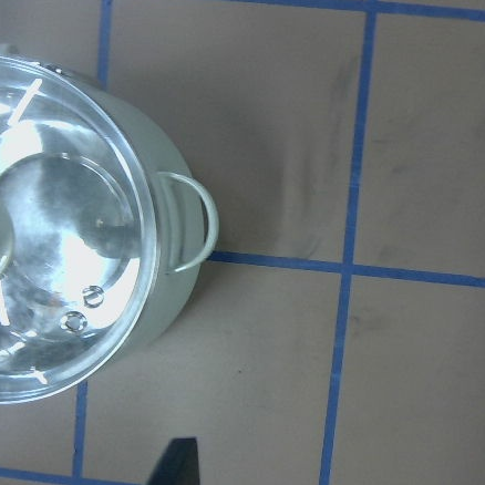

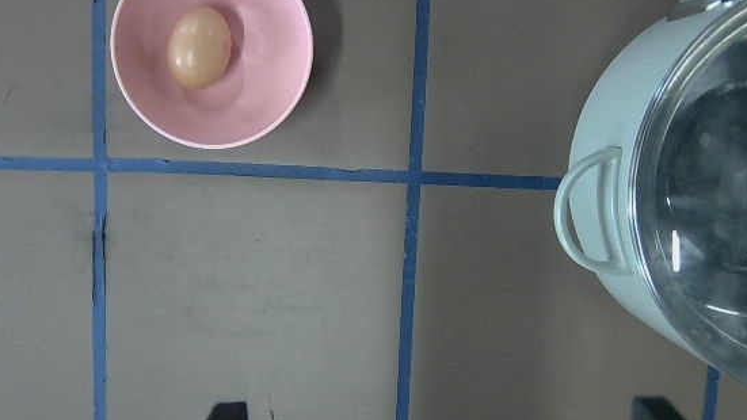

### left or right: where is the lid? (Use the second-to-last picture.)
left

